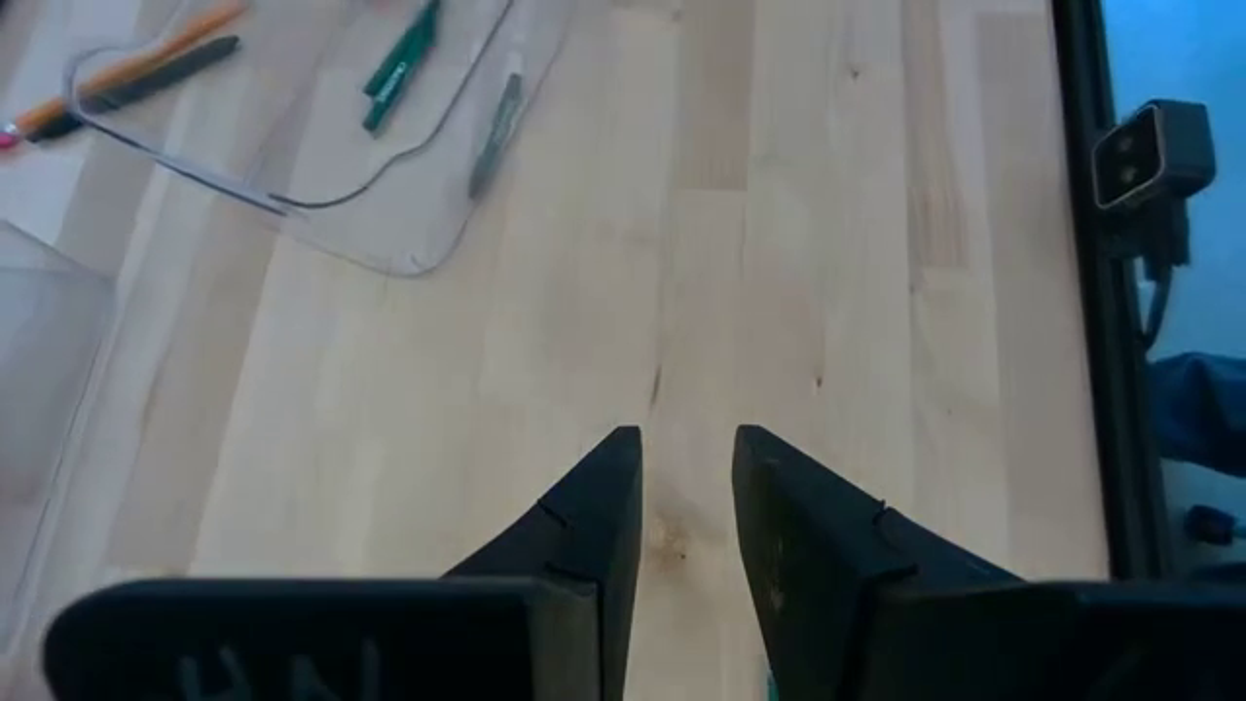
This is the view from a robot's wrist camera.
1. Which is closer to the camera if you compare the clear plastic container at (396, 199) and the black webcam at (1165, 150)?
the black webcam
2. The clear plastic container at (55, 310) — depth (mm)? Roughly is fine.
380 millimetres
